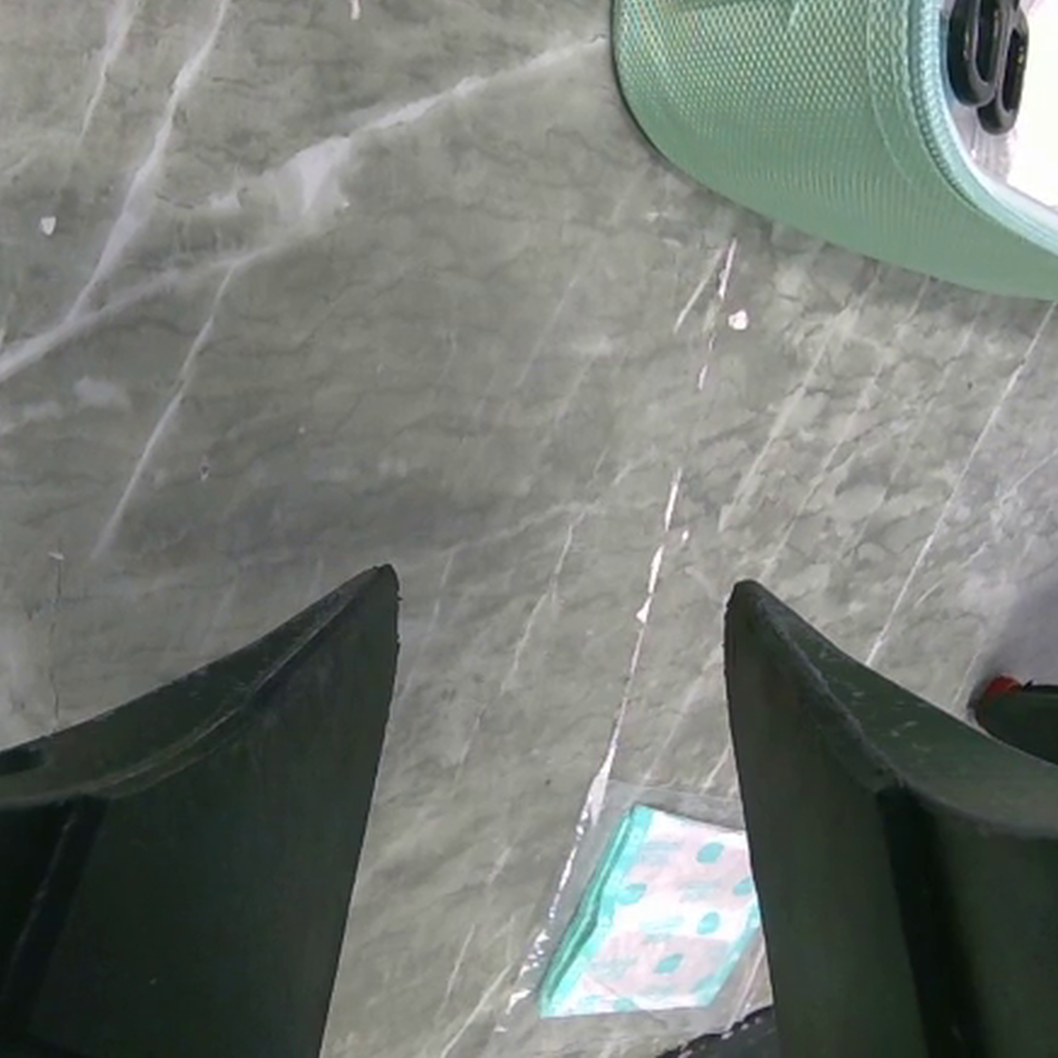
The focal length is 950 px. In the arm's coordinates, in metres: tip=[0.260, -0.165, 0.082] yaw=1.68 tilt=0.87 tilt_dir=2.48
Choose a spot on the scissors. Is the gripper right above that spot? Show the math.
Scissors: at (991, 30)
Spot straight below the gripper: (359, 488)
Gap right in the picture ≈ 0.156 m
Gap up in the picture ≈ 0.101 m
Picture right, in the arm's axes = (cos(yaw), sin(yaw)) = (cos(1.68), sin(1.68)) = (-0.109, 0.994)
Picture up, in the arm's axes = (-sin(yaw), cos(yaw)) = (-0.994, -0.109)
Move = gap right * picture right + gap up * picture up = 0.156 * (-0.109, 0.994) + 0.101 * (-0.994, -0.109) = (-0.117, 0.144) m
New position = tip + move = (0.260, -0.165) + (-0.117, 0.144) = (0.143, -0.021) m
Length of the move = sqrt((-0.117)^2 + 0.144^2) = 0.186 m
Lined up (within 0.02 m)? 0.186 >= 0.02, so no
